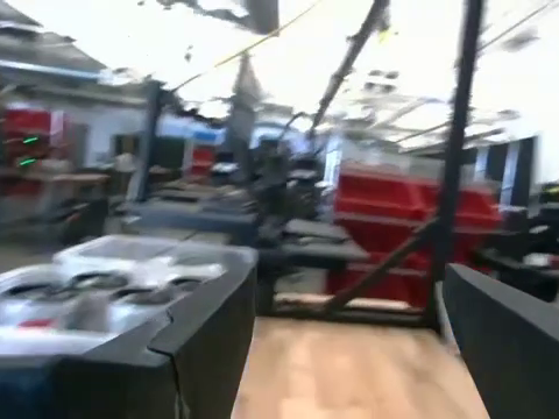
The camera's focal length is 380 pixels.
What's the left-right separation from the fingertips to the silver soda can at x=41, y=304? 23.7 cm to the left
How far ahead, along the approach direction, is the silver soda can at x=41, y=304 from the gripper fingers? Around 16.4 cm
Vertical offset of the silver soda can at x=41, y=304 w.r.t. gripper axis, end-effector frame. 11.9 cm down
